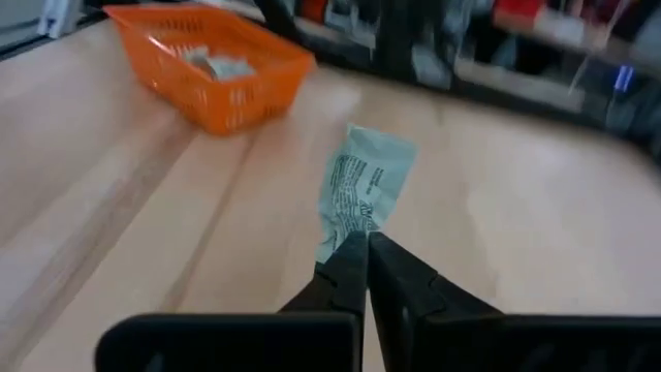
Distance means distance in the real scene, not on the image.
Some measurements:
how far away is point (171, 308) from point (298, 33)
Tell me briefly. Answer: Straight-line distance, point (298, 33) to point (171, 308): 37.3 cm.
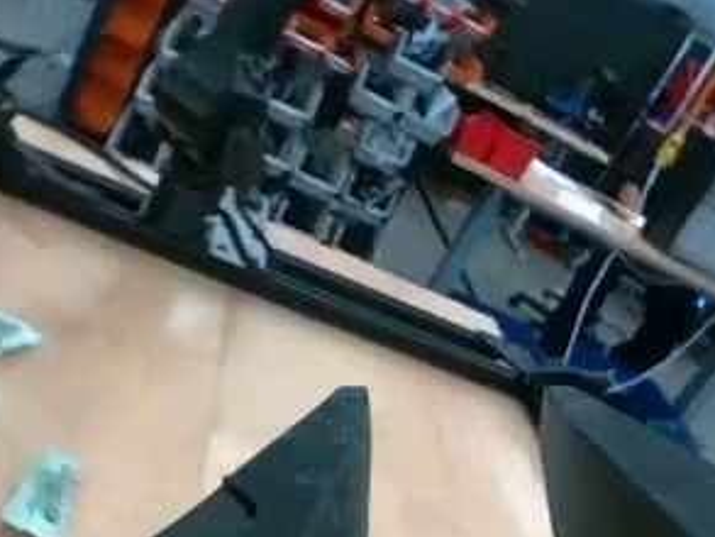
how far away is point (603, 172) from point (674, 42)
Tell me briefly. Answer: Straight-line distance, point (674, 42) to point (603, 172): 90.8 cm.
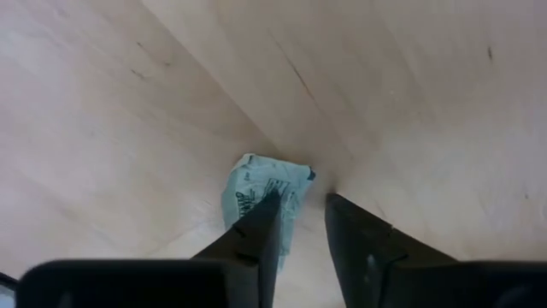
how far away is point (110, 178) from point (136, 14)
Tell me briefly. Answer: Straight-line distance, point (136, 14) to point (110, 178): 6.4 cm.
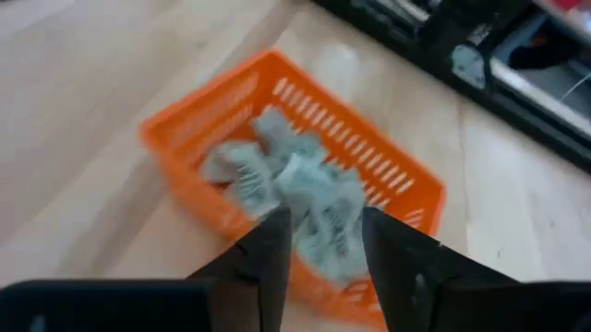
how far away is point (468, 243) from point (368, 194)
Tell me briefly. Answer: Straight-line distance, point (368, 194) to point (468, 243): 11.7 cm.
